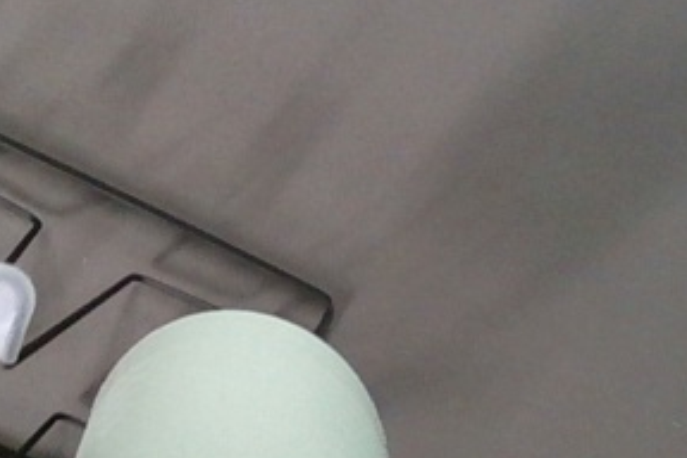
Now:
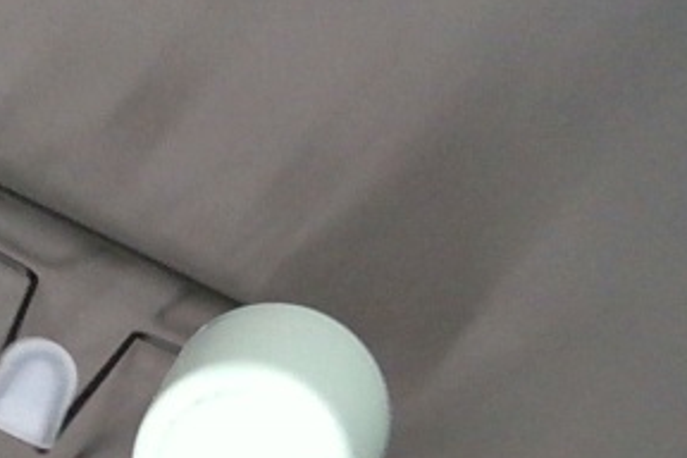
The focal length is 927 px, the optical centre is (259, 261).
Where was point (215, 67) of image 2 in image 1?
[205, 21]
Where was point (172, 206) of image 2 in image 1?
[168, 155]
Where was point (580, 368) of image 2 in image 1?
[573, 311]
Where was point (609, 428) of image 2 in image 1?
[603, 370]
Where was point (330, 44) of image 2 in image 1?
out of view
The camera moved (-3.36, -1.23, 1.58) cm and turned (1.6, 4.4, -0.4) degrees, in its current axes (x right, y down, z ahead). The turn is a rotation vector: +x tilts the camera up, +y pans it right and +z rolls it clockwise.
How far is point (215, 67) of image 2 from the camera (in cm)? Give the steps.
Match in image 1: (205, 21)
Lens distortion: small
Without the rotation = (205, 21) rotated by (-1.6, -4.4, 0.4) degrees = (135, 46)
Parallax in x = 135 - 215 = -80 px
Pixels from centre = 135 - 259 = -124 px
Depth = (focal length × move right - pixels from centre × move ahead) / parallax = (927 × (-3.36) - (-124) × 1.58) / (-80) = (-3114.72 - (-195.92)) / (-80) = -2918.8 / (-80) = 36.5 cm
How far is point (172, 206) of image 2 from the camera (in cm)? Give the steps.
Match in image 1: (168, 155)
Lens distortion: small
Without the rotation = (168, 155) rotated by (-1.6, -4.4, 0.4) degrees = (96, 179)
Parallax in x = 96 - 172 = -76 px
Pixels from centre = 96 - 259 = -163 px
Depth = (focal length × move right - pixels from centre × move ahead) / parallax = (927 × (-3.36) - (-163) × 1.58) / (-76) = (-3114.72 - (-257.54)) / (-76) = -2857.18 / (-76) = 37.6 cm
